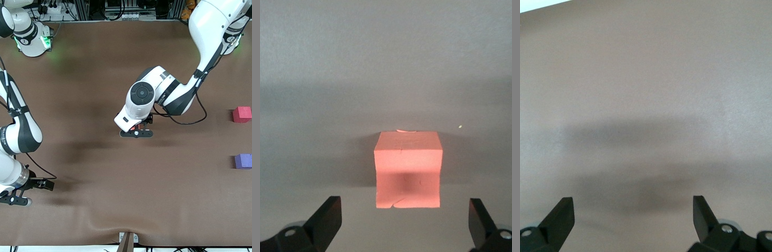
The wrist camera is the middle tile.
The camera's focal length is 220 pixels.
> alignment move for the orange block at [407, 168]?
0 inches right / 1 inch up
